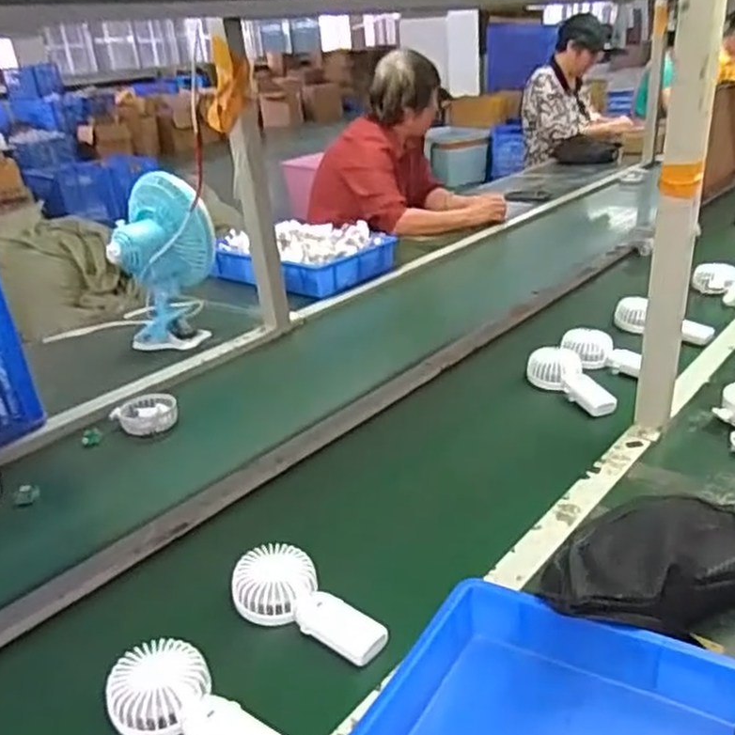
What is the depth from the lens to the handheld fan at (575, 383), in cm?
114.0
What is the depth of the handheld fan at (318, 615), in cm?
73.2
